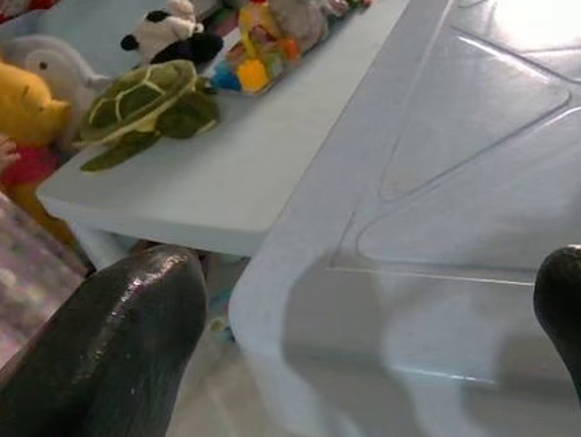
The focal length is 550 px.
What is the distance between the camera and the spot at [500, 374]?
It's roughly 12.0 centimeters from the lens.
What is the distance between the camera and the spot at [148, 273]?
It's roughly 8.4 centimeters from the lens.
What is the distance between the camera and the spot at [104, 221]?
It's roughly 84.2 centimeters from the lens.
